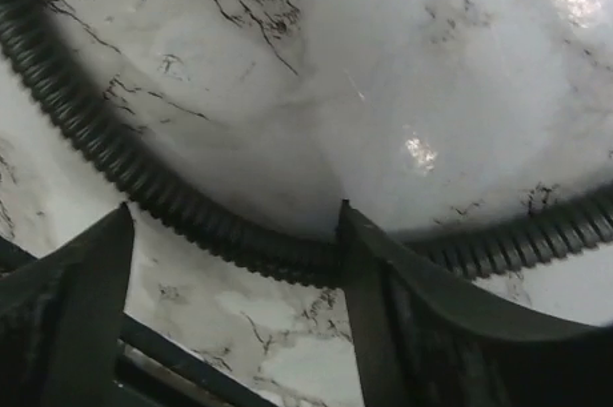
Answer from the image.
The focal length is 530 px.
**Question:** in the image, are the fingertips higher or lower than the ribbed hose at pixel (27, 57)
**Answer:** Lower

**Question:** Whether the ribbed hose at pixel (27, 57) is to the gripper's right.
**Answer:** Nope

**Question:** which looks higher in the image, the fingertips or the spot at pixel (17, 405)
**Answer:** The fingertips

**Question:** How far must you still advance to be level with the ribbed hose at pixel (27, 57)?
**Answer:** Around 23 mm

